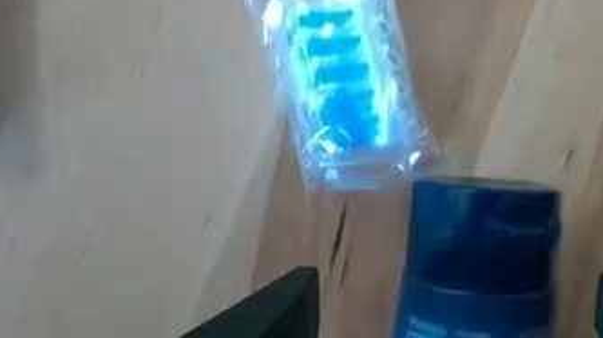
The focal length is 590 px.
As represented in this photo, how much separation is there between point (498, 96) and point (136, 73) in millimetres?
75

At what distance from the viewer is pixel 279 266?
0.12 m

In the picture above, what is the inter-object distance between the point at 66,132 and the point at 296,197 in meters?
0.05

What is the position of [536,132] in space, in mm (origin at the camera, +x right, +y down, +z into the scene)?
(52, -8, 125)

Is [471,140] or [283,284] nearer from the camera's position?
[283,284]

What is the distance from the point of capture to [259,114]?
124 mm

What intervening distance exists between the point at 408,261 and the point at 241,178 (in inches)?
1.51

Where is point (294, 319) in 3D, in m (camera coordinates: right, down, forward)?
(-0.001, 0.023, 0.090)

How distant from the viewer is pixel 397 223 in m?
0.12

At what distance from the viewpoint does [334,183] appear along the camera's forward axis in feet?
0.37

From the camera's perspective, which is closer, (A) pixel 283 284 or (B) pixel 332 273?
(A) pixel 283 284

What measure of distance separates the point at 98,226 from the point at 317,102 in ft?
0.16

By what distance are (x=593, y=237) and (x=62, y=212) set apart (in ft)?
0.36

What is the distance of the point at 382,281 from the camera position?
0.12 meters

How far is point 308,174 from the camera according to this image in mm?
117

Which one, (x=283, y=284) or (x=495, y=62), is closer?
(x=283, y=284)

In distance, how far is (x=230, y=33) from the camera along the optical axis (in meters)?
0.13

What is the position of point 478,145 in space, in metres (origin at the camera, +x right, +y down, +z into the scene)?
(0.039, -0.005, 0.124)

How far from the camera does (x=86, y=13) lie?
12.5 cm

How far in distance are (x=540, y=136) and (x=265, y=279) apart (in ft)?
0.22

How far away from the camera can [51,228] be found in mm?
121
